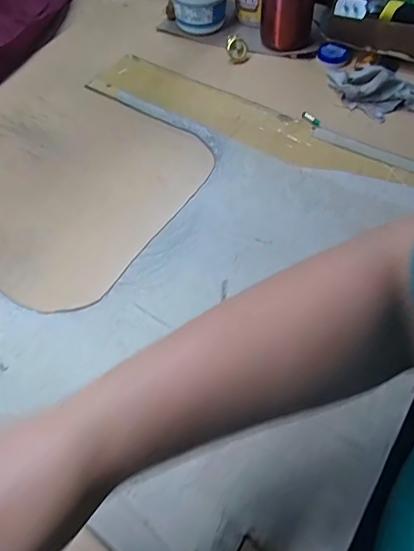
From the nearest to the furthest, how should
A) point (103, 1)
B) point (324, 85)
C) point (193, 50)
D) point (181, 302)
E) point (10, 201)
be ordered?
point (181, 302) < point (10, 201) < point (324, 85) < point (193, 50) < point (103, 1)

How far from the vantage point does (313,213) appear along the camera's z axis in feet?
1.573

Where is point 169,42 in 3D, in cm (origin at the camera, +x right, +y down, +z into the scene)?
(-5.6, -34.6, 66.3)

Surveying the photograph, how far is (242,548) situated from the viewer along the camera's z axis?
331 mm

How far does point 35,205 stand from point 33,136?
11.6cm

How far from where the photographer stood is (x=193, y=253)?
460mm

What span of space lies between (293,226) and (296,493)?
0.239 meters

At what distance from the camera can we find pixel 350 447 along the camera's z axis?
1.171 feet

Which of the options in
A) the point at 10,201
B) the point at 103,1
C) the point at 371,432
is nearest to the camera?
the point at 371,432

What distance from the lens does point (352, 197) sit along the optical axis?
48.7 centimetres

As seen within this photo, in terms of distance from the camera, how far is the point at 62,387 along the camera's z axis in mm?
395

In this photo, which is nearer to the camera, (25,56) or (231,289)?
(231,289)

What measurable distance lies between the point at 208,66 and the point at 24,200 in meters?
0.320

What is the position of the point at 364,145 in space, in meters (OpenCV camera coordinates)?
(0.178, -0.147, 0.516)

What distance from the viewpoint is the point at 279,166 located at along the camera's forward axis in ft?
1.702

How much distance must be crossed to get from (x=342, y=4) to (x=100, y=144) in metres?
0.359

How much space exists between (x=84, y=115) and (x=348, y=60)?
1.184 feet

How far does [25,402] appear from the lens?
1.281 ft

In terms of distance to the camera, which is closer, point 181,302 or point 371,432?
point 371,432

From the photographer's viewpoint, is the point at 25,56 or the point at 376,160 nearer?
the point at 376,160

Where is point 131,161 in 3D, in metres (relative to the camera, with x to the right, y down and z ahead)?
(-0.088, -0.134, 0.539)

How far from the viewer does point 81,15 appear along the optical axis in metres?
0.727

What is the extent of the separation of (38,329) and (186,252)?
6.01 inches
